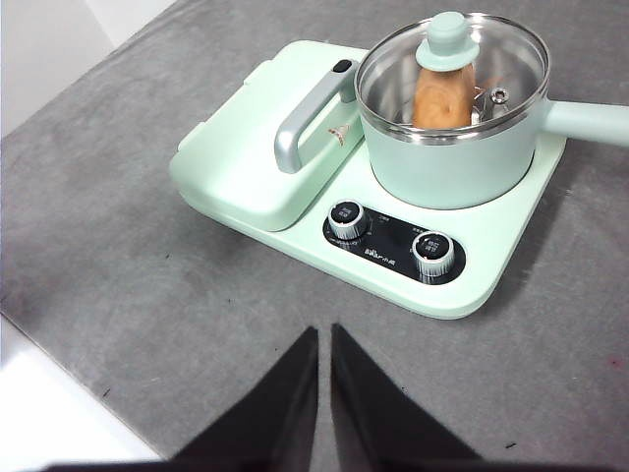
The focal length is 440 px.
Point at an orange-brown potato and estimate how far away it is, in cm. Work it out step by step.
Location: (444, 93)
Opposite edges: (415, 96), (473, 96)
Apparent size = 473 − 415 = 58 px
True size ≈ 4.8 cm
Depth = focal length × true size ÷ apparent size = 440 × 4.8 ÷ 58 = 36.4 cm
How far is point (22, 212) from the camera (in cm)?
63.6
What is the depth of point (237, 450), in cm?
6.9
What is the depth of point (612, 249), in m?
0.400
